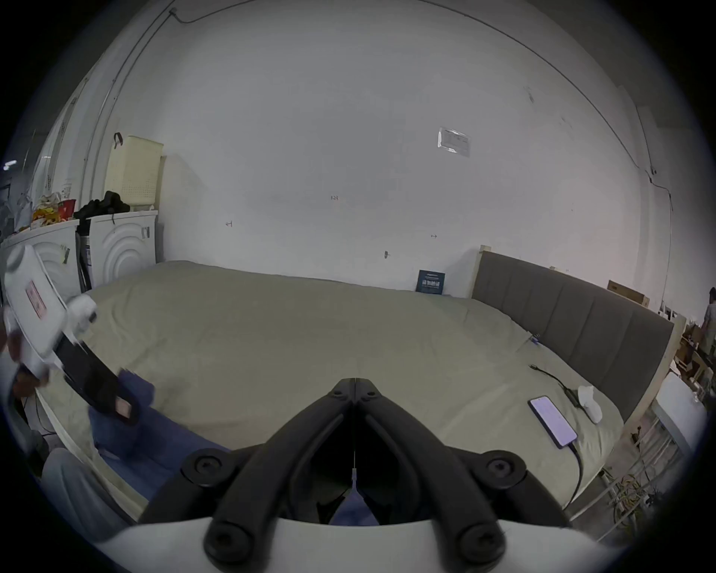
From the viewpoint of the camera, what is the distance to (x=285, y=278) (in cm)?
108.6

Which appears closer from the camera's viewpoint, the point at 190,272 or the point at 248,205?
the point at 190,272

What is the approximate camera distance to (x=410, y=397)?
38.9 centimetres

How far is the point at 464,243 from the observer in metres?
1.206

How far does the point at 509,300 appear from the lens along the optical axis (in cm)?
83.6

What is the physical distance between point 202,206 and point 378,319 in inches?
51.19

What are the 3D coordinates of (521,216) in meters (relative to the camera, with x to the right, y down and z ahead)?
(1.164, -0.498, 1.162)

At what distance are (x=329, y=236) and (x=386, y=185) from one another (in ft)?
1.425

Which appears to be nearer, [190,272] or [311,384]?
[311,384]

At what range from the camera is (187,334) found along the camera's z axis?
0.436m

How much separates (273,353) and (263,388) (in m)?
0.117

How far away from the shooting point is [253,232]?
3.741 feet

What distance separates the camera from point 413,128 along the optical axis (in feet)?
3.307

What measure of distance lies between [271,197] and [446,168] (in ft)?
3.457

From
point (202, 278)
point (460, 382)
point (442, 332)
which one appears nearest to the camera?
point (460, 382)

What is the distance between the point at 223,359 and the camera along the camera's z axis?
397mm

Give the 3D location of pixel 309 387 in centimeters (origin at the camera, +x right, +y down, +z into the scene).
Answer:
(-9.7, 19.9, 38.2)

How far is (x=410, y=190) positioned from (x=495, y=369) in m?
1.013

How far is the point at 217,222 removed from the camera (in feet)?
3.638

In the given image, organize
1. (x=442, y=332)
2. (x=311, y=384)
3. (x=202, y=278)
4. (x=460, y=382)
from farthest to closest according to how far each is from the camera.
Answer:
(x=202, y=278), (x=442, y=332), (x=460, y=382), (x=311, y=384)

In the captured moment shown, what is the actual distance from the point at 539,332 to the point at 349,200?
1123 mm

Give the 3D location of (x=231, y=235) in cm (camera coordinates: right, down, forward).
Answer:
(-78.0, -31.6, 113.6)

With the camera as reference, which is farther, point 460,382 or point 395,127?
point 395,127
